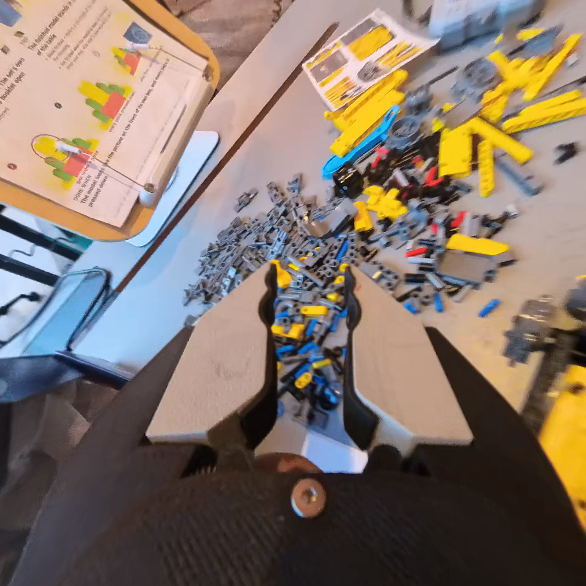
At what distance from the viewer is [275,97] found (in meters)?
0.455

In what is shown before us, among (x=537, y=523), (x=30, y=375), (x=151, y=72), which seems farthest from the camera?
(x=151, y=72)

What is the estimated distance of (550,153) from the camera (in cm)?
22.3

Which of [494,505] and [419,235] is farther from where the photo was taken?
[419,235]

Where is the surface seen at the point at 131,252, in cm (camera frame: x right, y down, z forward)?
(-24.6, -6.2, 46.9)

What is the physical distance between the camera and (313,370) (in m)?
0.243

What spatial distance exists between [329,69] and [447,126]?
23.5cm

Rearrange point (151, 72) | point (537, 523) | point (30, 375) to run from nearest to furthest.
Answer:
1. point (537, 523)
2. point (30, 375)
3. point (151, 72)

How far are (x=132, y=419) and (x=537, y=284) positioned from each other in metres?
0.245

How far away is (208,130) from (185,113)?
0.439ft

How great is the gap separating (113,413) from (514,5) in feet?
1.450

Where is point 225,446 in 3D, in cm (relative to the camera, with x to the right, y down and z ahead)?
(-1.4, 3.4, 6.5)

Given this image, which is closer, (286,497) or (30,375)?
(286,497)

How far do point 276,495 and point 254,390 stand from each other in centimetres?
2.6

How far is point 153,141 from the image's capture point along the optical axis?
37.5cm

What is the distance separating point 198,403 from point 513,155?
0.970 feet

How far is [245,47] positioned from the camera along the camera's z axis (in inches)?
86.97

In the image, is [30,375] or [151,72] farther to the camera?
[151,72]

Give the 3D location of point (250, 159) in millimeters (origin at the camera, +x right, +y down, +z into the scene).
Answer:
(-58, -189, 420)

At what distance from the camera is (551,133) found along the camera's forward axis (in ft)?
0.749

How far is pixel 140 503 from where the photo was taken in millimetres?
52

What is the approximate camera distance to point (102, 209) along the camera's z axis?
34.0 centimetres

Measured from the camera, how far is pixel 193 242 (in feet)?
1.327
